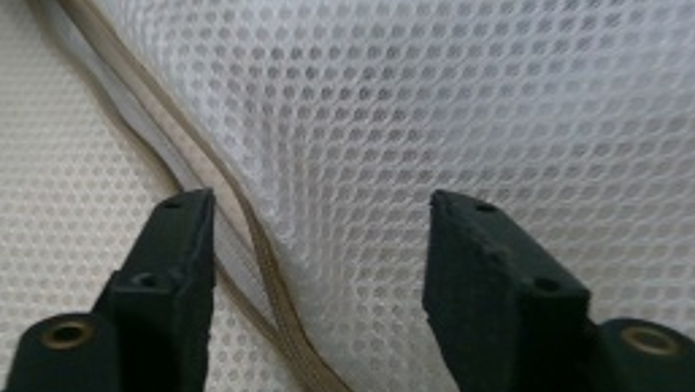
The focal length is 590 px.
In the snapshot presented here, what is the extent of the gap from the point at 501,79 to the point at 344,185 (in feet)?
0.148

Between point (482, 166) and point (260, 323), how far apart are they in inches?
2.45

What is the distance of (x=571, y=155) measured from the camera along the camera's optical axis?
13.3cm

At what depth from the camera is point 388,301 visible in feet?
0.403

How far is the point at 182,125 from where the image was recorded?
157mm

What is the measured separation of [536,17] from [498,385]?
102 mm

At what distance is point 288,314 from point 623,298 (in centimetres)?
7.0

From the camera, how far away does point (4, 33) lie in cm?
18.0

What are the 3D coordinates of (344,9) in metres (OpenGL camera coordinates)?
(-0.001, 0.047, -0.150)

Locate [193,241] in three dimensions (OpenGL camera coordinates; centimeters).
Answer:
(-2.2, -0.6, -8.0)

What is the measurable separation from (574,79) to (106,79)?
128 mm

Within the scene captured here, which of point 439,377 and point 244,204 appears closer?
point 439,377

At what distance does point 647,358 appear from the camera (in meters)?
0.067

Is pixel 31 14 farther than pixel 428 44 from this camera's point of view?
Yes

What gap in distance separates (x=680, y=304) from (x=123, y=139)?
13.7cm

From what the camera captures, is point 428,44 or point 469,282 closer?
point 469,282

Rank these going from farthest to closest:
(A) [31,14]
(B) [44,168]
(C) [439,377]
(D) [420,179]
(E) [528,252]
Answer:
(A) [31,14], (B) [44,168], (D) [420,179], (C) [439,377], (E) [528,252]

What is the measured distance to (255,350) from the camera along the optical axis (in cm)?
13.5

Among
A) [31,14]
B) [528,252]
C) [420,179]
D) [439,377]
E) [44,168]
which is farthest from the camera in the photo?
[31,14]

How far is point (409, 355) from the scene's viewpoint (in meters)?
0.116

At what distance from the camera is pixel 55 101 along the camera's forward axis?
16.7 cm

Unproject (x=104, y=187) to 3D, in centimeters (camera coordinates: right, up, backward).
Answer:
(-6.7, 0.2, -15.4)

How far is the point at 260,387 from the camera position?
13.1 centimetres
